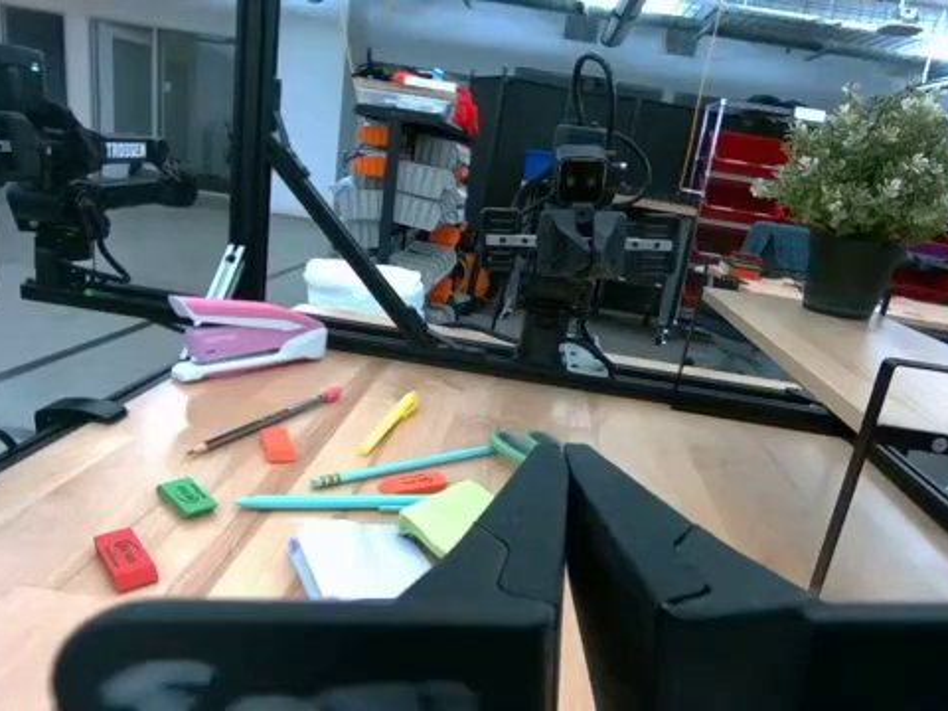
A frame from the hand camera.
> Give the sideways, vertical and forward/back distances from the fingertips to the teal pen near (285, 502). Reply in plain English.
0.153 m left, 0.186 m down and 0.272 m forward from the fingertips.
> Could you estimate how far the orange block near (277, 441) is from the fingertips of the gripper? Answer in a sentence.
It measures 0.446 m.
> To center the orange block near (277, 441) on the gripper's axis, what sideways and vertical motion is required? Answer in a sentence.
The sideways and vertical offset from the gripper's axis to the orange block near (277, 441) is 0.187 m left and 0.186 m down.
